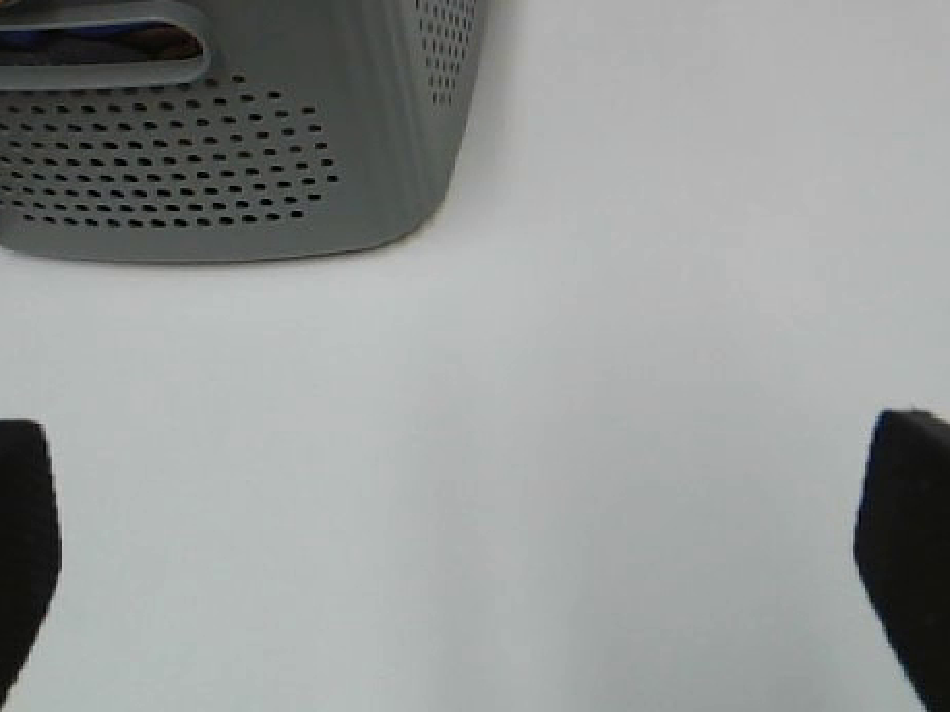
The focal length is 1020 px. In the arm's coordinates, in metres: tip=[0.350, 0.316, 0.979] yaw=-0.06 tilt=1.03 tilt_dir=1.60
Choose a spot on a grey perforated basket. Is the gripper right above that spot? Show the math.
Grey perforated basket: at (214, 121)
Going straight down, the gripper lands: below the image
Offset right in the image ≈ -0.110 m
Offset up in the image ≈ 0.217 m
Image right, in the arm's axes = (cos(yaw), sin(yaw)) = (cos(-0.06), sin(-0.06)) = (0.998, -0.060)
Image up, in the arm's axes = (-sin(yaw), cos(yaw)) = (0.060, 0.998)
Move = offset right * image right + offset up * image up = -0.110 * (0.998, -0.060) + 0.217 * (0.060, 0.998) = (-0.097, 0.223) m
Target = tip + move = (0.350, 0.316) + (-0.097, 0.223) = (0.253, 0.539) m
Distance to move = sqrt((-0.097)^2 + 0.223^2) = 0.243 m
Lined up (within 0.02 m)? 0.243 >= 0.02, so no
